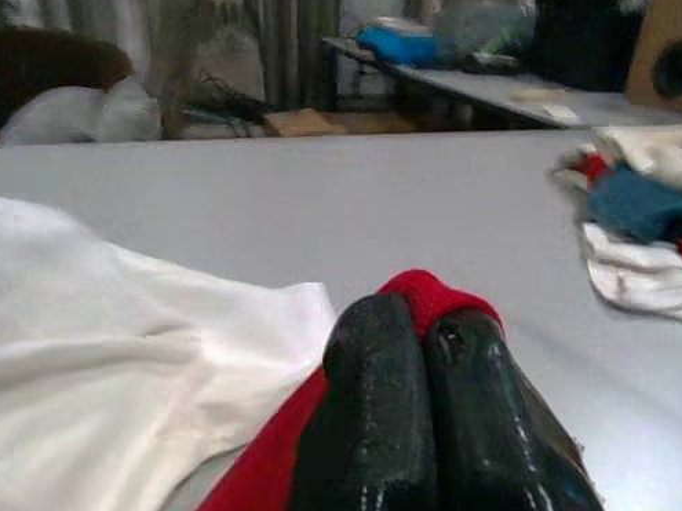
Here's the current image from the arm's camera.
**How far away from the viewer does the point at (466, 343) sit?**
0.073 m

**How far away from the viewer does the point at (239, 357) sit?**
0.284 m

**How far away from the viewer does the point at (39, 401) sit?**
0.218 m

